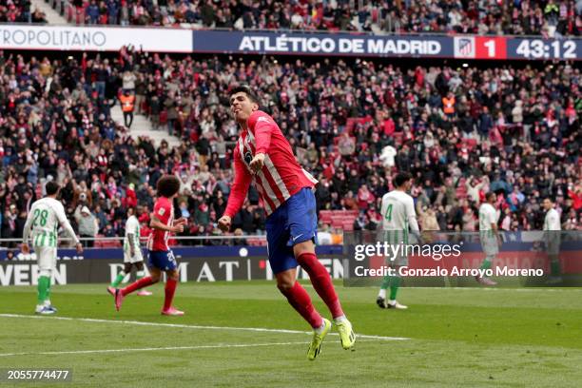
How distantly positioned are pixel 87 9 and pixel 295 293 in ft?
118

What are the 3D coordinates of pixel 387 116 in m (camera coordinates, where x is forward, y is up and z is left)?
(44.97, 2.84, -3.54)

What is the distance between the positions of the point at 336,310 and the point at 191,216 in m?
25.7

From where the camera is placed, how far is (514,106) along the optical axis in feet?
159

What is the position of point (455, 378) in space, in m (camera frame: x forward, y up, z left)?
(9.88, -1.49, -1.33)

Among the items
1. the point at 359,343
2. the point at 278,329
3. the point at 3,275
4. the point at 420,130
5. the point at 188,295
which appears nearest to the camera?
the point at 359,343

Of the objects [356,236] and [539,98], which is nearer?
[356,236]

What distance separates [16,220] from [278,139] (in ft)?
75.7

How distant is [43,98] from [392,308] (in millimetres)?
21981

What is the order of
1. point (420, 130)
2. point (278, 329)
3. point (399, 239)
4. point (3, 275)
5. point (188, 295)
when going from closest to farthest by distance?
1. point (278, 329)
2. point (399, 239)
3. point (188, 295)
4. point (3, 275)
5. point (420, 130)

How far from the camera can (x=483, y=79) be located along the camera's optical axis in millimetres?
50719

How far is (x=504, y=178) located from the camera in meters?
43.1

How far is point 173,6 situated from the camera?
4744cm

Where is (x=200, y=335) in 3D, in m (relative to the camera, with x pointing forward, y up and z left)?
(14.66, -1.69, 1.09)

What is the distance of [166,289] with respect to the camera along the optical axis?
1898cm

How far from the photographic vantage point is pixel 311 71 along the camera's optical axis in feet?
155

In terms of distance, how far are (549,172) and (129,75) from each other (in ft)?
49.7

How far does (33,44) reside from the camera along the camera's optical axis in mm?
44219

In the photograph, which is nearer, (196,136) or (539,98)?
(196,136)

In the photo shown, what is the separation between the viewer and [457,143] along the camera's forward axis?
4484cm

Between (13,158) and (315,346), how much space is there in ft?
84.2

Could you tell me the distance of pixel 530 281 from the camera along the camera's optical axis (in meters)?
26.3

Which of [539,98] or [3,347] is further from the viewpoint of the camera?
[539,98]
